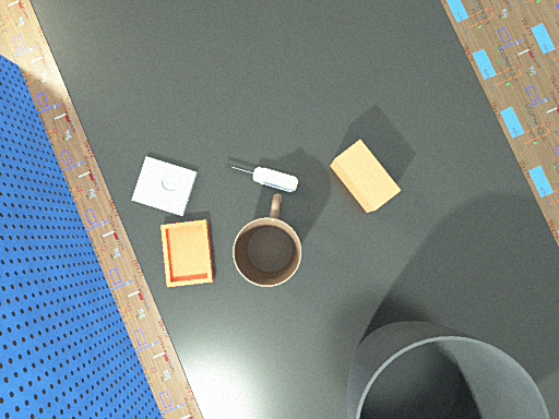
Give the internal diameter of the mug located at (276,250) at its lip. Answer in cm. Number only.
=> 7.3
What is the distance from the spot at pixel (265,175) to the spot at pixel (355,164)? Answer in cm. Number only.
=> 11.3
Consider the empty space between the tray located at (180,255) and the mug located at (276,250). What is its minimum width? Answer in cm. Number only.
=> 4.5
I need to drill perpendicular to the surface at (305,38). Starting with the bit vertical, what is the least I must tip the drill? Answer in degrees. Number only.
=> 0
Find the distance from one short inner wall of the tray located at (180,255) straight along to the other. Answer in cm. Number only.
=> 6.9
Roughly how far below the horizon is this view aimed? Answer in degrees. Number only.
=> 87
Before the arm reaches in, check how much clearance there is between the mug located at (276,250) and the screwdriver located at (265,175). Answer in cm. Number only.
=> 2.1
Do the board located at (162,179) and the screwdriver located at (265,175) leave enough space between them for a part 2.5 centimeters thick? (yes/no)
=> yes
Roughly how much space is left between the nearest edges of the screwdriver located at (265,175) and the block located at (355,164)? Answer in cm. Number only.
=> 4.7
